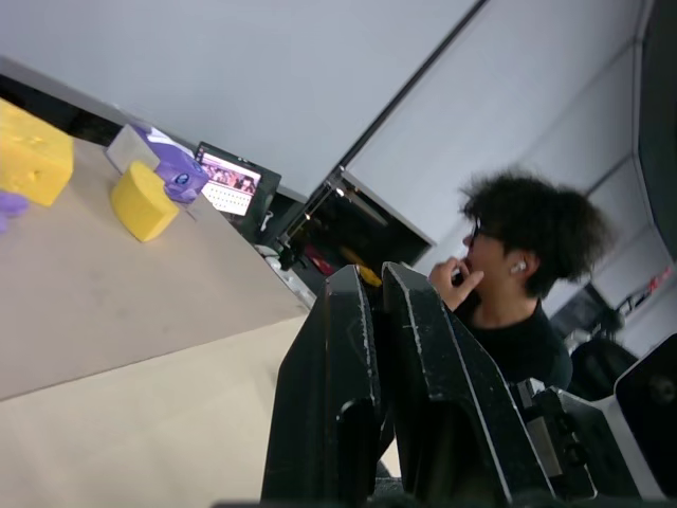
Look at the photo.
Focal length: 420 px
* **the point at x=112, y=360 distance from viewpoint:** 0.32m
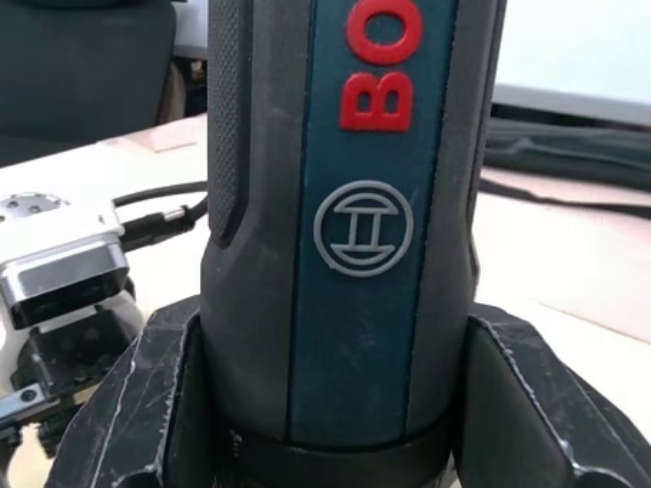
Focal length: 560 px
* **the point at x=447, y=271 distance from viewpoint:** 0.07m
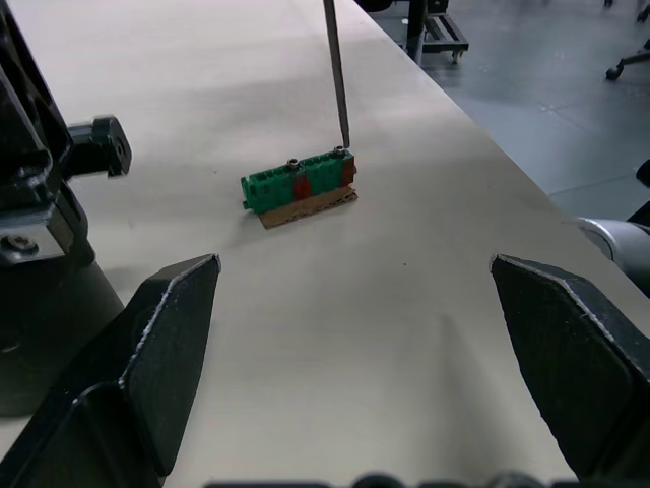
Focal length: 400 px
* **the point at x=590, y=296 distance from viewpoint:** 0.07m
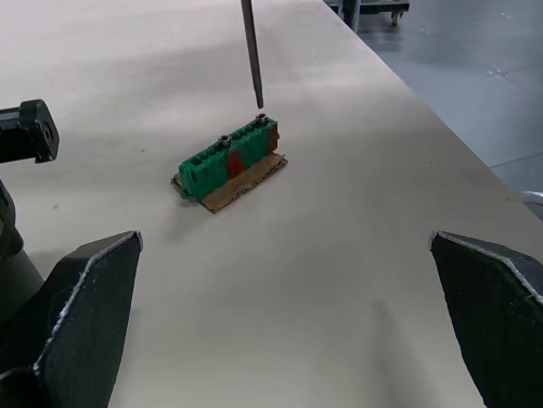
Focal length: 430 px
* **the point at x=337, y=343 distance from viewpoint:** 0.12m
